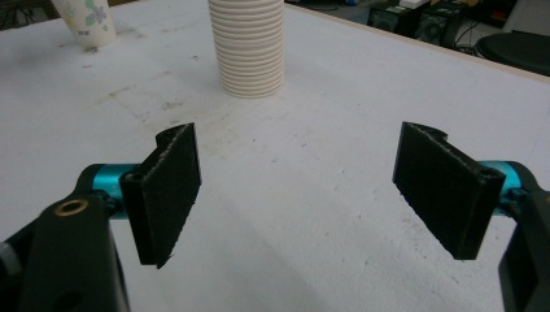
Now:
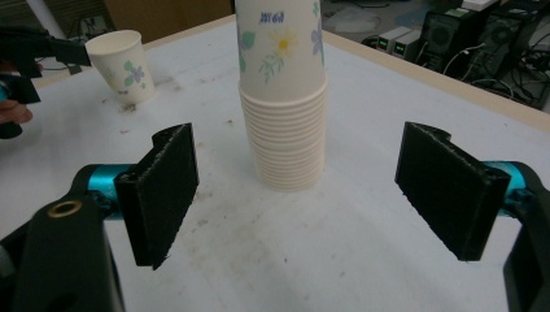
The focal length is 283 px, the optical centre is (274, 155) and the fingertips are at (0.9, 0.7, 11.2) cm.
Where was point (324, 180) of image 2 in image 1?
[286, 90]
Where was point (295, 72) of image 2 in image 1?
out of view
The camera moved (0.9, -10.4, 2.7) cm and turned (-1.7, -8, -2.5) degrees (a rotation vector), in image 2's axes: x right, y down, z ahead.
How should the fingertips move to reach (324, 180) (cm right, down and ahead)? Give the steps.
In image 1: (286, 90)
Lens distortion: small
With the camera's turn undone = (286, 90) rotated by (1.7, 8, 2.5) degrees = (329, 81)
Disparity in y = 81 − 180 = -99 px
Pixels from centre = 81 − 155 = -74 px
Depth = (focal length × move down − pixels from centre × move ahead) / disparity = (283 × (-10.4) − (-74) × 2.7) / (-99) = (-2943.2 − (-199.8)) / (-99) = -2743.4 / (-99) = 27.7 cm
Right of the camera = (x − centre x) × depth / focal length = (324 − 274) × 27.7 / 283 = 4.9 cm
Down from the camera = (y − centre y) × depth / focal length = (180 − 155) × 27.7 / 283 = 2.4 cm
From the fingertips = (right, down, depth) − fingertips = (4.9, 2.4, 27.7) − (0.9, 0.7, 11.2) = (4.0, 1.7, 16.5) cm
Between the fingers? no
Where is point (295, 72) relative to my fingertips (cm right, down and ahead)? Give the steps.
In image 1: out of view, so can't triangulate
Depth ≈ 19.2 cm
Right of the camera = (x − centre x) × depth / focal length = (295 − 274) × 19.2 / 283 = 1.4 cm
Down from the camera = (y − centre y) × depth / focal length = (72 − 155) × 19.2 / 283 = -5.6 cm
From the fingertips = (right, down, depth) − fingertips = (1.4, -5.6, 19.2) − (0.9, 0.7, 11.2) = (0.5, -6.3, 8.0) cm
Between the fingers? no
